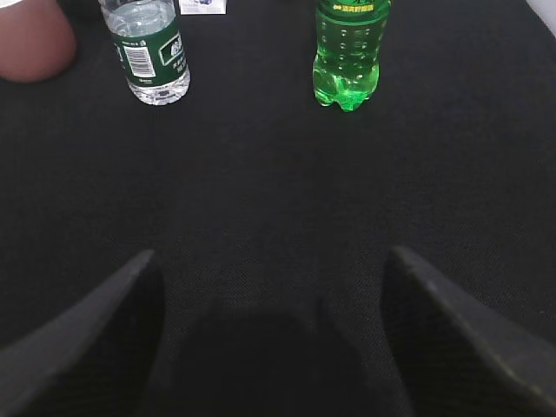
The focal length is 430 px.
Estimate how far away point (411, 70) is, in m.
0.417
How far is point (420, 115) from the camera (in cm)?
38.3
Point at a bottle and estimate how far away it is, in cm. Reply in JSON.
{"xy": [350, 25], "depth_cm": 32.9}
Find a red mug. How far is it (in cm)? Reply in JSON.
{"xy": [37, 38], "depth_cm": 38.8}
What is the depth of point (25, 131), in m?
0.388
